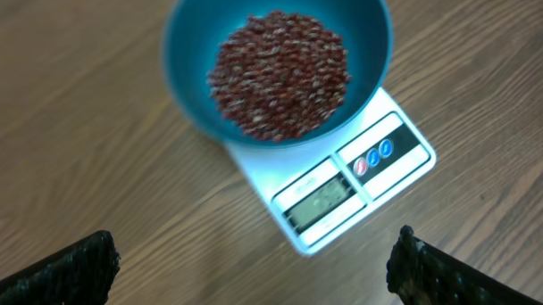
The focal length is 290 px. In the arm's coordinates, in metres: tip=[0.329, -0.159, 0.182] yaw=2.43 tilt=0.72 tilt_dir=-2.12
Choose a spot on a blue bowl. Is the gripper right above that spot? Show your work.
Blue bowl: at (214, 9)
Where the gripper would land: (283, 230)
Offset right in the image ≈ -0.056 m
Offset up in the image ≈ 0.191 m
Image right, in the arm's axes = (cos(yaw), sin(yaw)) = (cos(2.43), sin(2.43)) = (-0.757, 0.653)
Image up, in the arm's axes = (-sin(yaw), cos(yaw)) = (-0.653, -0.757)
Move = offset right · image right + offset up · image up = -0.056 · (-0.757, 0.653) + 0.191 · (-0.653, -0.757) = (-0.082, -0.181) m
Goal = tip + move = (0.329, -0.159) + (-0.082, -0.181) = (0.247, -0.340) m
Length of the move = √((-0.082)² + (-0.181)²) = 0.199 m
Lined up (within 0.02 m)? 0.199 ≥ 0.02, so no
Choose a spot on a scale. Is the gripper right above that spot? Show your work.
Scale: at (323, 181)
Where the gripper would land: (283, 230)
Offset right in the image ≈ 0.037 m
Offset up in the image ≈ 0.044 m
Image right, in the arm's axes = (cos(yaw), sin(yaw)) = (cos(2.43), sin(2.43)) = (-0.757, 0.653)
Image up, in the arm's axes = (-sin(yaw), cos(yaw)) = (-0.653, -0.757)
Move = offset right · image right + offset up · image up = 0.037 · (-0.757, 0.653) + 0.044 · (-0.653, -0.757) = (-0.057, -0.009) m
Goal = tip + move = (0.329, -0.159) + (-0.057, -0.009) = (0.272, -0.168) m
Length of the move = √((-0.057)² + (-0.009)²) = 0.058 m
Lined up (within 0.02 m)? 0.058 ≥ 0.02, so no
